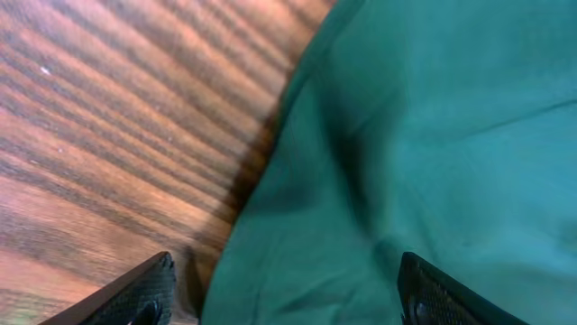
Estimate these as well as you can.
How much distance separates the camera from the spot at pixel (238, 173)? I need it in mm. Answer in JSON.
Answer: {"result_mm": 104}
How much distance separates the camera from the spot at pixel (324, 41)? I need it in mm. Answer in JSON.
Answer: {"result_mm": 91}
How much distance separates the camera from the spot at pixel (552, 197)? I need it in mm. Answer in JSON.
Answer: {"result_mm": 158}
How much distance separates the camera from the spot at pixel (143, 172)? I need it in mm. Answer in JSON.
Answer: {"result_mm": 95}
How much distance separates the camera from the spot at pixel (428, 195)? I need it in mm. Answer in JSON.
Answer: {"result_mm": 134}
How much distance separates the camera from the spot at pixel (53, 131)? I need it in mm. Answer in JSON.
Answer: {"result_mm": 83}
